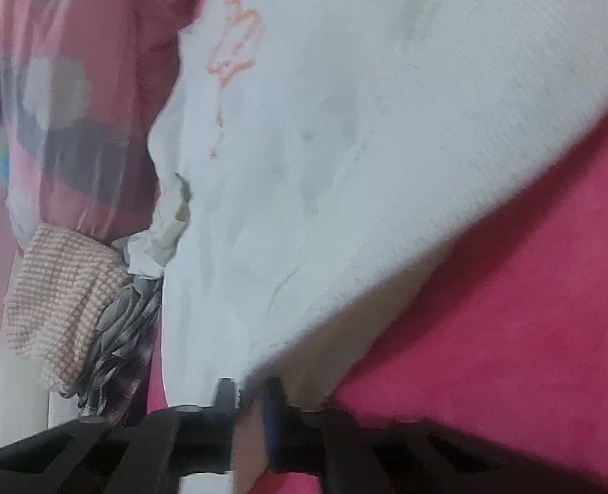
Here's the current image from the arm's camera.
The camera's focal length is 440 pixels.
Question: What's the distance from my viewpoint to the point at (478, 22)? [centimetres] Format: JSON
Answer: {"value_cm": 8.5}

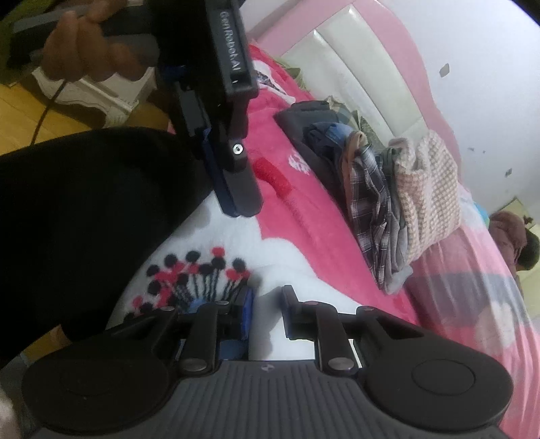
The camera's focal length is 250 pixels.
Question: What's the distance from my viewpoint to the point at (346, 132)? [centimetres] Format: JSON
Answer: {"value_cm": 38.5}

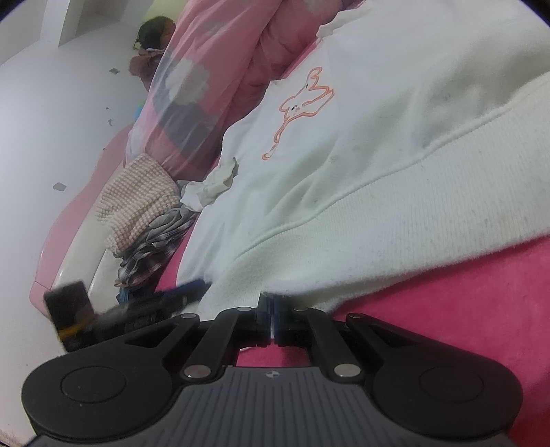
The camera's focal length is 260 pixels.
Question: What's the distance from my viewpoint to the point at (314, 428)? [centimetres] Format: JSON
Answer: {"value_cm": 3.9}

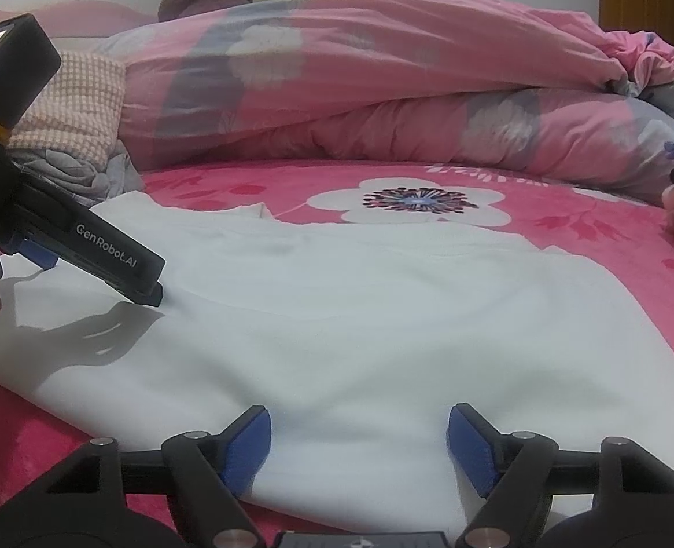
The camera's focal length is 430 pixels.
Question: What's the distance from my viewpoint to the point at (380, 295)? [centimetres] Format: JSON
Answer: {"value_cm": 23.4}

